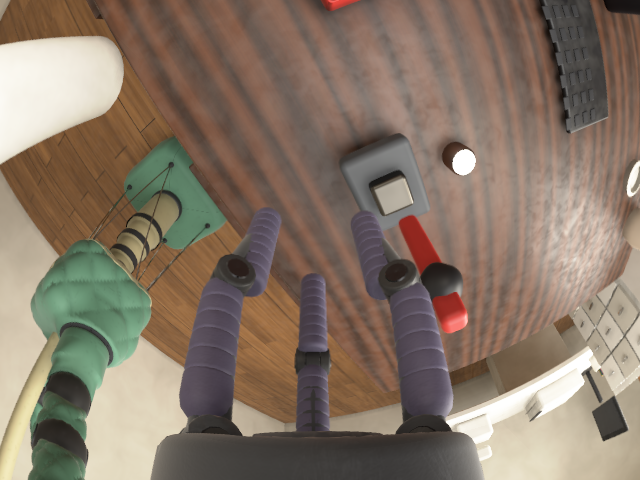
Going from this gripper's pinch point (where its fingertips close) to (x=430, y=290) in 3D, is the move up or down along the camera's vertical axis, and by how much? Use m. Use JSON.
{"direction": "down", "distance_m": 0.037}

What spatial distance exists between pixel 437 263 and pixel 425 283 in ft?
0.081

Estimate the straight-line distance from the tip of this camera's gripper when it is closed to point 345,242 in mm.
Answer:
434

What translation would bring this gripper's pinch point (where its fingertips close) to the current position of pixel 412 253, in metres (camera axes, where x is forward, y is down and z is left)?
(0.151, 0.007, -0.104)

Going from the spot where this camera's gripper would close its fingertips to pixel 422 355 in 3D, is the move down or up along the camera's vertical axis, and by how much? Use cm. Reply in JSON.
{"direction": "down", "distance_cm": 2.2}

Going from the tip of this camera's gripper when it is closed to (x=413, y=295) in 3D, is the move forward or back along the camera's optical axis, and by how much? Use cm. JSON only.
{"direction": "back", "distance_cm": 5.2}

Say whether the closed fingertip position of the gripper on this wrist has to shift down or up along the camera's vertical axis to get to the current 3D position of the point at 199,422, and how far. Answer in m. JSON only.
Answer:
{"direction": "down", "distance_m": 0.030}

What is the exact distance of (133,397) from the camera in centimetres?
174.5

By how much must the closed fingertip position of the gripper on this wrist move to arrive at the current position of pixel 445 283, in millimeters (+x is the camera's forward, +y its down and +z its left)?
(86, 30, -113)

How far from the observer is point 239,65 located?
0.355 metres

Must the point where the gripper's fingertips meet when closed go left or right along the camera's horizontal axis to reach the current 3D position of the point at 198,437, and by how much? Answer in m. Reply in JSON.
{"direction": "left", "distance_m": 0.018}

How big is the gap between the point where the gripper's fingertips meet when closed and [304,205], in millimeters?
387

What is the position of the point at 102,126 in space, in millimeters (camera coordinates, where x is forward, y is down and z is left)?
(1047, -634, 1215)

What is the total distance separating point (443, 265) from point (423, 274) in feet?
0.069

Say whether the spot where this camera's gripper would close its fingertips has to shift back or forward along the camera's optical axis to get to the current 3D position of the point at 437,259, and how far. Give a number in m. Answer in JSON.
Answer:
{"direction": "forward", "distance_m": 0.122}

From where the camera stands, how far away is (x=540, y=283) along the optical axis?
0.668 m

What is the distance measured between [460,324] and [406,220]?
0.157 meters

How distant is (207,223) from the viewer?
1199 millimetres

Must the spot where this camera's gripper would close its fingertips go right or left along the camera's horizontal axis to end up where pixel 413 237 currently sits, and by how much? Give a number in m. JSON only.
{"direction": "right", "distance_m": 0.109}

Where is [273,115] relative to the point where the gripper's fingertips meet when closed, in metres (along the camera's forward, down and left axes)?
(0.279, -0.216, 0.075)
